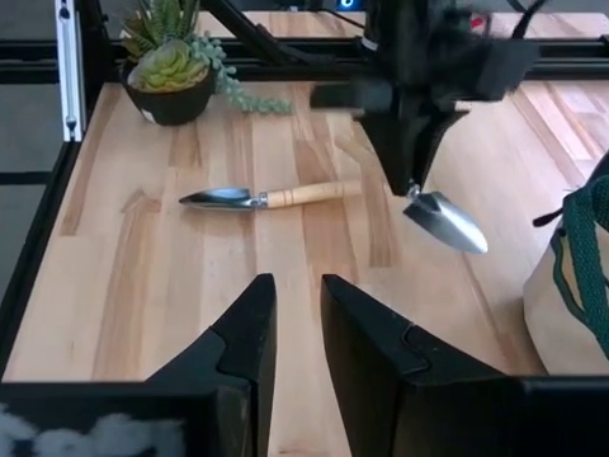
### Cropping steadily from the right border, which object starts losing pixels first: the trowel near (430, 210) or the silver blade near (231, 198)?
The trowel

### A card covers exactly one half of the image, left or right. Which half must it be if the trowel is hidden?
Right

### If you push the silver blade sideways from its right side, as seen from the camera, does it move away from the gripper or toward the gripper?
Away from the gripper

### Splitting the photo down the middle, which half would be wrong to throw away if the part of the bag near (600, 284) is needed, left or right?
Right

